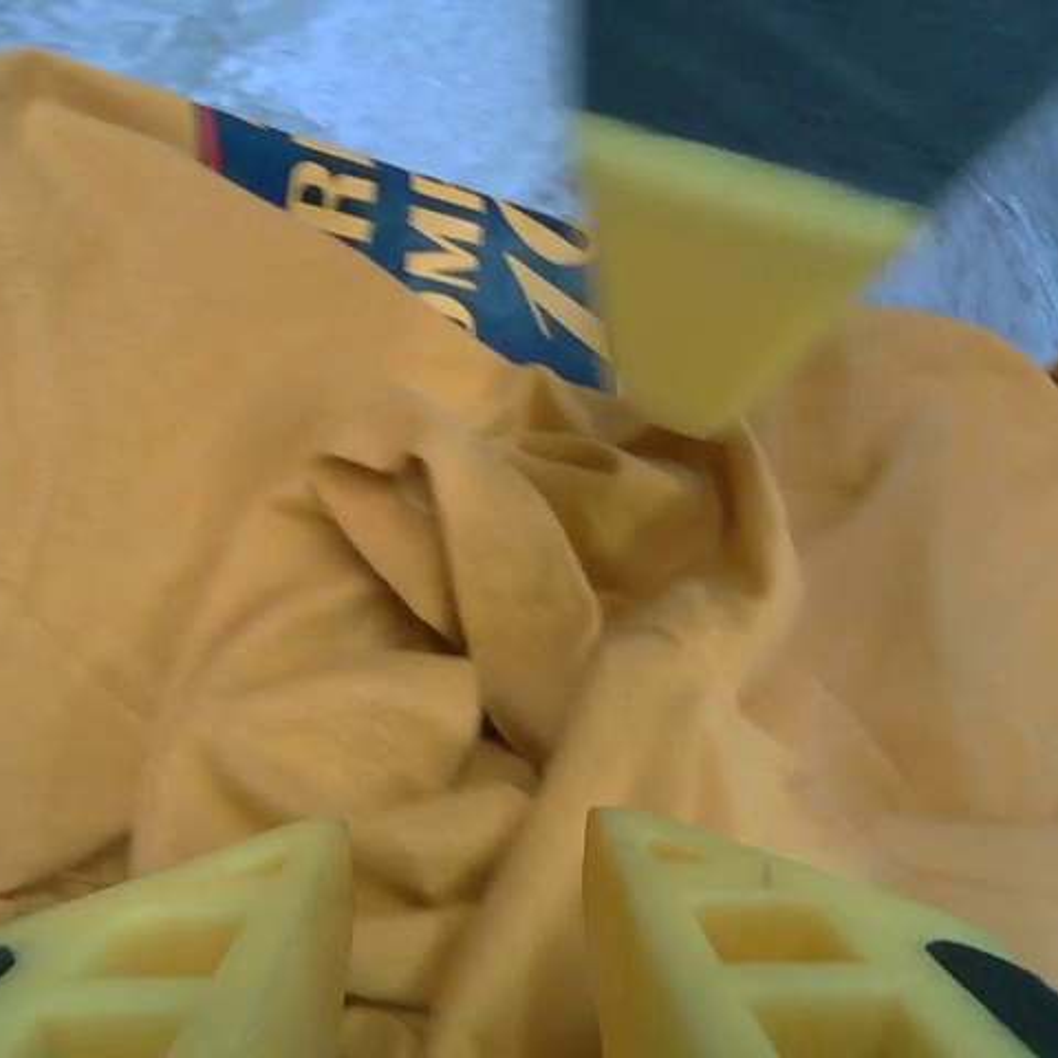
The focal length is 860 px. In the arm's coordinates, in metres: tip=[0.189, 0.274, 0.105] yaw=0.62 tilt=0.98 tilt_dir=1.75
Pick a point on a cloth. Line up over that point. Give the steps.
Cloth: pixel (166, 545)
Going straight down, the gripper lands at: (249, 875)
Gap right in the image: about -0.021 m
Gap up in the image: about 0.058 m
Image right, in the arm's axes = (cos(yaw), sin(yaw)) = (cos(0.62), sin(0.62)) = (0.814, 0.581)
Image up, in the arm's axes = (-sin(yaw), cos(yaw)) = (-0.581, 0.814)
Move = gap right * image right + gap up * image up = -0.021 * (0.814, 0.581) + 0.058 * (-0.581, 0.814) = (-0.051, 0.035) m
Target = tip + move = (0.189, 0.274) + (-0.051, 0.035) = (0.138, 0.309) m
Distance to move = sqrt((-0.051)^2 + 0.035^2) = 0.062 m
Already lined up (within 0.02 m)? 0.062 >= 0.02, so no
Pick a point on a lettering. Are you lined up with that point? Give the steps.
Lettering: pixel (318, 192)
Going straight down, the gripper lands at: (249, 875)
Gap right in the image: about 0.005 m
Gap up in the image: about 0.160 m
Image right, in the arm's axes = (cos(yaw), sin(yaw)) = (cos(0.62), sin(0.62)) = (0.814, 0.581)
Image up, in the arm's axes = (-sin(yaw), cos(yaw)) = (-0.581, 0.814)
Move = gap right * image right + gap up * image up = 0.005 * (0.814, 0.581) + 0.160 * (-0.581, 0.814) = (-0.089, 0.133) m
Target = tip + move = (0.189, 0.274) + (-0.089, 0.133) = (0.100, 0.407) m
Distance to move = sqrt((-0.089)^2 + 0.133^2) = 0.160 m
Lined up (within 0.02 m)? 0.160 >= 0.02, so no
